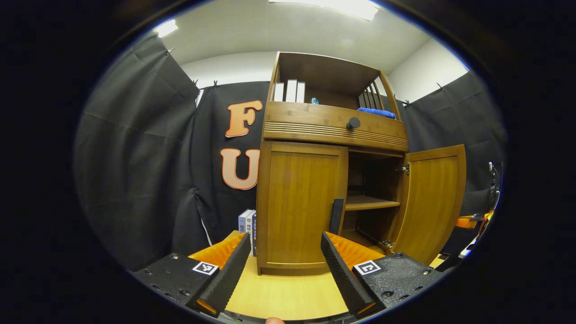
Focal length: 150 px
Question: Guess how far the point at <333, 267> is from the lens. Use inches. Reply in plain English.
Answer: The point at <333, 267> has a depth from the camera of 3 in.

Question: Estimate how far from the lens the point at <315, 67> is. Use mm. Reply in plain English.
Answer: In this image, the depth of the point at <315, 67> is roughly 611 mm.

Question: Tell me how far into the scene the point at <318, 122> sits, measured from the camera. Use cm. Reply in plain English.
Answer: Seen from the camera, the point at <318, 122> lies at a depth of 44 cm.

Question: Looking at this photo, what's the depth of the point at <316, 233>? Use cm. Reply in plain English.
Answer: The depth of the point at <316, 233> is 42 cm.

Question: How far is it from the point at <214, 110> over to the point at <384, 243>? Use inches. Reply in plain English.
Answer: Measured in 3D, the distance from the point at <214, 110> to the point at <384, 243> is 59 in.

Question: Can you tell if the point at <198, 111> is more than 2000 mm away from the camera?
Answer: no

